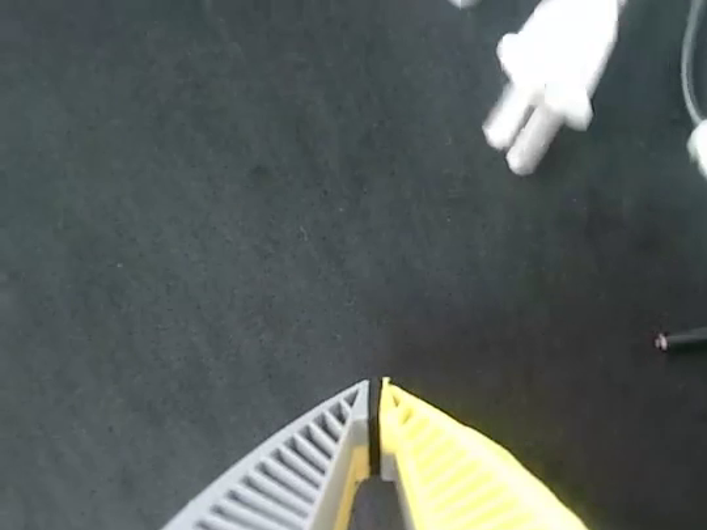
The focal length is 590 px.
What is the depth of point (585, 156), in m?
0.133
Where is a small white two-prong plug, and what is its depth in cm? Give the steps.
Position in the image: (550, 79)
Endpoints: (500, 65), (592, 94)
Apparent span = sqrt((592 - 500)^2 + (94 - 65)^2) = 96 px
Actual span: about 2.0 cm
Distance = focal length * actual span / apparent span = 590 * 2.0 / 96 = 12.3 cm
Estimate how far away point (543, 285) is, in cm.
13.1
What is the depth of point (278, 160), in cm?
14.1
